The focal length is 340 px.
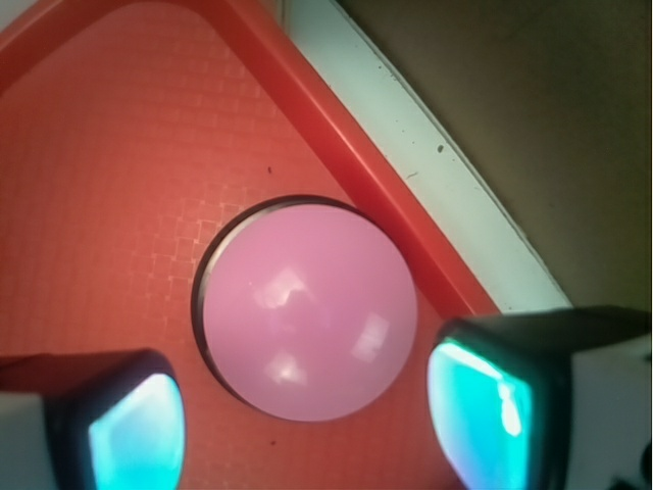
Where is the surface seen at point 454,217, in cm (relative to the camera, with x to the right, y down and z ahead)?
(6.9, -1.5, 15.9)

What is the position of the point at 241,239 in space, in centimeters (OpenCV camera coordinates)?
(-2.2, -0.3, 11.0)

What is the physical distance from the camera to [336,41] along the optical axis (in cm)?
16.0

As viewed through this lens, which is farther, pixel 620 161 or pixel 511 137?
pixel 511 137

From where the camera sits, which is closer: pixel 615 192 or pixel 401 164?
pixel 615 192

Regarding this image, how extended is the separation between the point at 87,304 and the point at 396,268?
126 mm

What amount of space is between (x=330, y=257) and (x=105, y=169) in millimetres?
107

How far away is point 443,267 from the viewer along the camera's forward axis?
0.443ft

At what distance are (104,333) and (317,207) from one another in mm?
104

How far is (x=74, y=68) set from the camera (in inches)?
5.64

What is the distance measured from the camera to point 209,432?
0.454 ft

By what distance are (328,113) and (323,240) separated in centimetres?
5.8

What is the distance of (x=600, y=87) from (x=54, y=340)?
8.74 inches

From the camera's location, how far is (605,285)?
137 millimetres

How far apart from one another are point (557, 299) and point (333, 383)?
13.1cm

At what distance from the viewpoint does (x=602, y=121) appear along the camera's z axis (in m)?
0.10

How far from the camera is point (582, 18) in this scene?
88mm

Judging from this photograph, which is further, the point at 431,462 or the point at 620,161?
the point at 431,462

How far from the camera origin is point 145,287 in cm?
14.0

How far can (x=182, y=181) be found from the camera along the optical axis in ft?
0.48

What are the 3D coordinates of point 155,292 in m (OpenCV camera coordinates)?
(-0.065, 0.018, 0.140)
